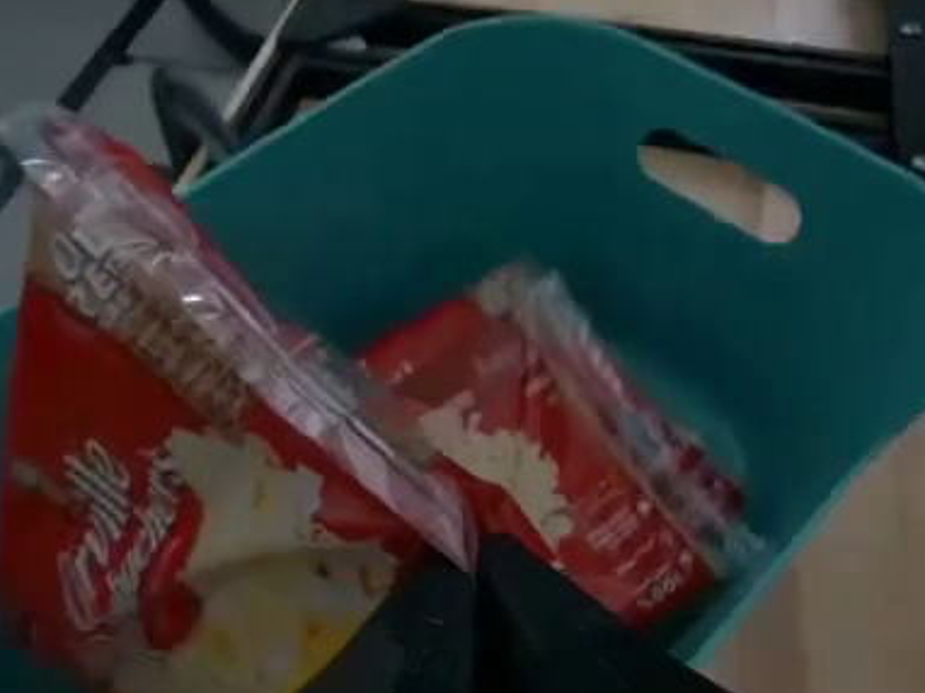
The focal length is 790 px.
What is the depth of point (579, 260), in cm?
30.9
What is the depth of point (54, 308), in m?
0.11
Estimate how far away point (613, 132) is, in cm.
27.1
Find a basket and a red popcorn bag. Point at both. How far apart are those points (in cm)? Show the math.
Basket: at (456, 170), depth: about 27.9 cm
Red popcorn bag: at (589, 478), depth: about 21.5 cm
Gap in the image plane: about 11.1 cm
Depth gap = 27.9 - 21.5 = 6.4 cm
Straight-line distance = sqrt(gap in the image plane^2 + depth gap^2) = sqrt(11.1^2 + 6.4^2) = 12.8 cm
